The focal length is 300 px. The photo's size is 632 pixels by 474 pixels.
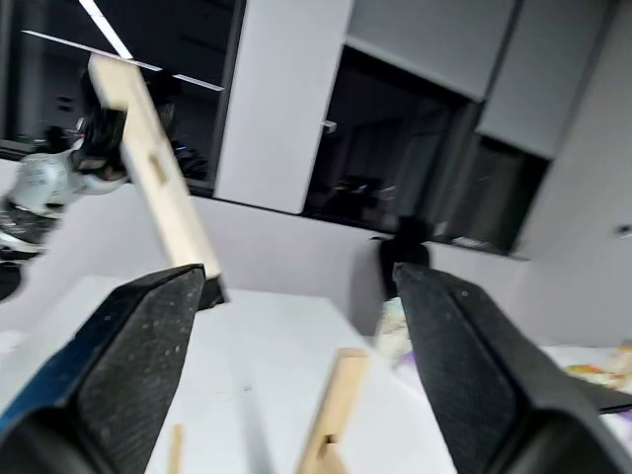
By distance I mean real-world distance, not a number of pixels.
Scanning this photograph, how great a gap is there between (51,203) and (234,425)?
0.401 m

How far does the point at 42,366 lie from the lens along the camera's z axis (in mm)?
54

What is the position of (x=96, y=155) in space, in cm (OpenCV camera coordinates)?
(-20.9, -9.9, 29.8)

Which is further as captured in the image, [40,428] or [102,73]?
[102,73]

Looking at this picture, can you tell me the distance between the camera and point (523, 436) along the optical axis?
50 millimetres

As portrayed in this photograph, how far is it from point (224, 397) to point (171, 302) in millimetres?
531

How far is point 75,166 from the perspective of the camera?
319mm

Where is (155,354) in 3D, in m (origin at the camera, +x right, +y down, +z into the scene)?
(-0.036, 0.023, 0.071)

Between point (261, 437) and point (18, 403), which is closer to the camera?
point (18, 403)

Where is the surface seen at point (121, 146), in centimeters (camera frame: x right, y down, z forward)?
(-17.1, -10.0, 27.9)

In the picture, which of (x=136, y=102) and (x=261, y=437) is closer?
(x=136, y=102)

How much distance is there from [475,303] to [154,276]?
0.078 meters

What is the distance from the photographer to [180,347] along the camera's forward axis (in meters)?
0.082

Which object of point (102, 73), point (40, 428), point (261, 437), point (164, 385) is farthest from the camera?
point (261, 437)

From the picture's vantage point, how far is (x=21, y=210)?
0.344m

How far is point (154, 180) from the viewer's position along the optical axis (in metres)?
0.280

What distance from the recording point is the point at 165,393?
7.5 cm

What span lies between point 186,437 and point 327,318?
56.1 centimetres

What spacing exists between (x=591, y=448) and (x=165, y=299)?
84mm

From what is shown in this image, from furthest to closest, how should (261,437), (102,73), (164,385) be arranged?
(261,437)
(102,73)
(164,385)

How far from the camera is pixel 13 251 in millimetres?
362

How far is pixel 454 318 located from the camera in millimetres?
65

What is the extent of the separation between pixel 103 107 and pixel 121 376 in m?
0.302
